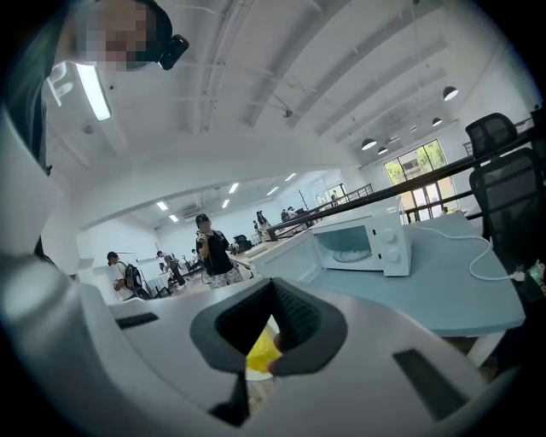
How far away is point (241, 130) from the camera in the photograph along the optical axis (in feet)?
9.68

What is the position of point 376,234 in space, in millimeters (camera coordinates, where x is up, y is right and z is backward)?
(-68, 369, -387)

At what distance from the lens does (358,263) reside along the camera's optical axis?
1.608ft

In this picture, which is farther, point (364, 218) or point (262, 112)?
point (262, 112)

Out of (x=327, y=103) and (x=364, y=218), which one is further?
(x=327, y=103)

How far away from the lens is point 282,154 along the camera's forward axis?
3.50m

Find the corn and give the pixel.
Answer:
[260, 349]

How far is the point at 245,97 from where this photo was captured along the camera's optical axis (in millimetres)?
2176

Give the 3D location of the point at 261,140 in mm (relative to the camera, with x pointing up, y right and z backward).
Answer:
(2052, -327, -3243)

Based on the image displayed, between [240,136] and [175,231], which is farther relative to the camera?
[175,231]

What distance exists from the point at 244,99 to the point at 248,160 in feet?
4.56

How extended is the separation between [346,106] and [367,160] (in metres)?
2.85

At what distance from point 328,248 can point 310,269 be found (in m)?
0.16

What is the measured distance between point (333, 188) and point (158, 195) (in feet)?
18.12

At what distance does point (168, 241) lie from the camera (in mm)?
5070

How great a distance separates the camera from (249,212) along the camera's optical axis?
5741 millimetres

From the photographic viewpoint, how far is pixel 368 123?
369.6cm

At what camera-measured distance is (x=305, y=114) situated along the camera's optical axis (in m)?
3.35
